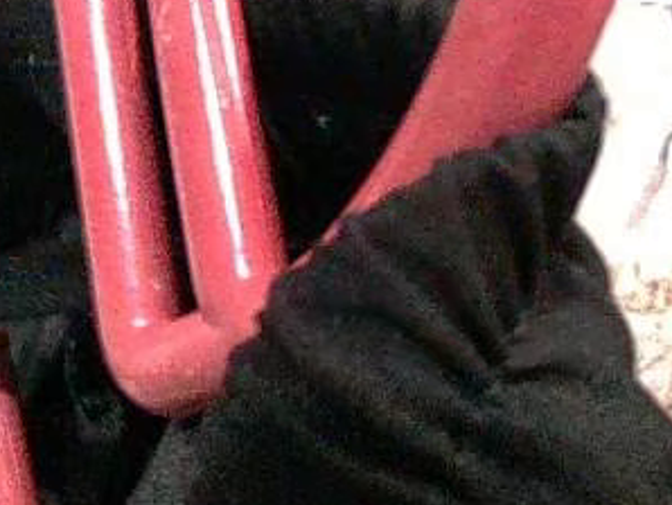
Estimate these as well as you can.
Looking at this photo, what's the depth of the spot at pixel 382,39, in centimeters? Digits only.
9.8
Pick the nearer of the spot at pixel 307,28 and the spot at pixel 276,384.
spot at pixel 276,384
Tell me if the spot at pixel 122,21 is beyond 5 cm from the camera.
Yep
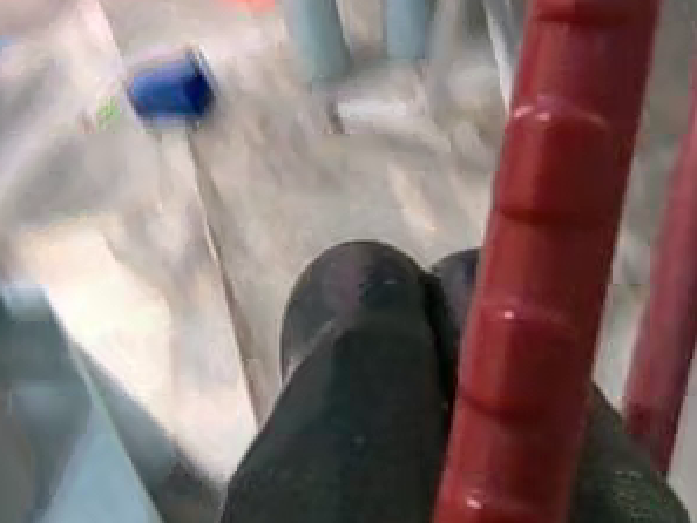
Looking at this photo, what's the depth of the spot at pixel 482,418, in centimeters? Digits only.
5.5
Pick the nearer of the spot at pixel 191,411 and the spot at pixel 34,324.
spot at pixel 34,324
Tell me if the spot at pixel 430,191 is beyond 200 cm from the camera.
Nope
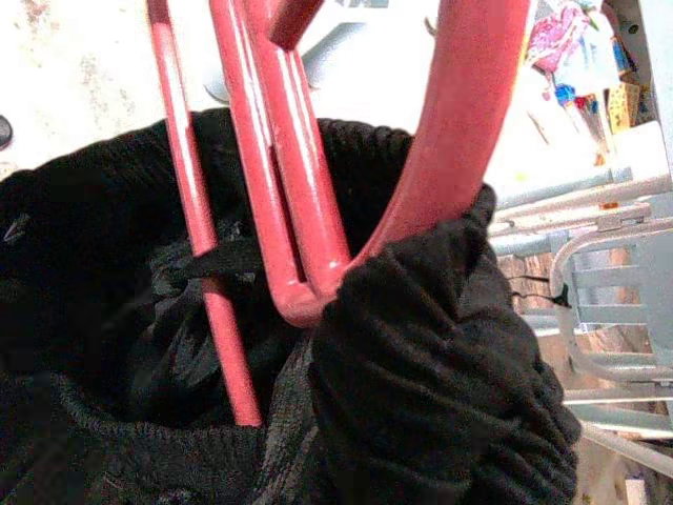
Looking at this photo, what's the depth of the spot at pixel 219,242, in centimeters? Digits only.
12.0
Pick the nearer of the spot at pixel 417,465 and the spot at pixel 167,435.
spot at pixel 417,465
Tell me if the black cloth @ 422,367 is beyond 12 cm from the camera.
Nope
